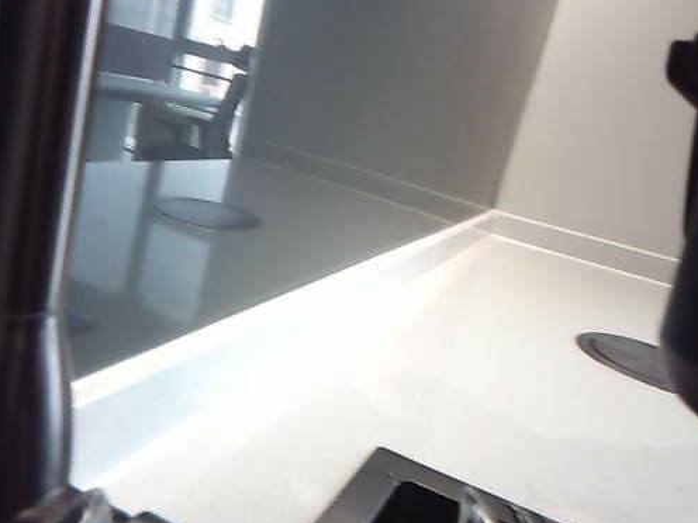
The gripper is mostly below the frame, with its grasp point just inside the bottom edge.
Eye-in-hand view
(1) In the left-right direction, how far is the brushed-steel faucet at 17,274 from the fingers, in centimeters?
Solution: 7.4 to the left
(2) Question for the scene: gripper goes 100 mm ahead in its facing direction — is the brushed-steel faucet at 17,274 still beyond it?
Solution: No
